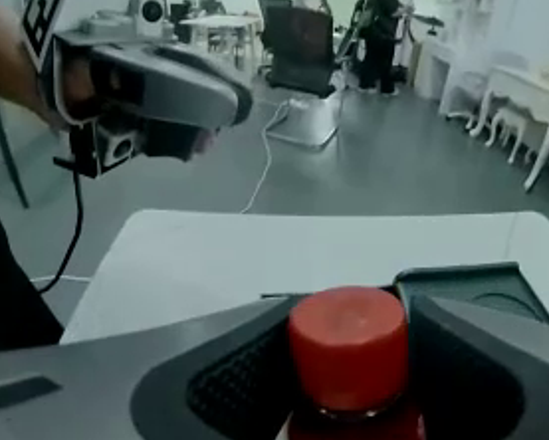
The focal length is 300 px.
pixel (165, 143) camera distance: 0.22 meters.
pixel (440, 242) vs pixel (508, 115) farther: Pixel (508, 115).
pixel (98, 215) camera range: 1.69 meters.
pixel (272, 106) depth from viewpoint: 2.77 meters.
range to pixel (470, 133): 2.43 meters.
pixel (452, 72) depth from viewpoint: 2.53 meters.
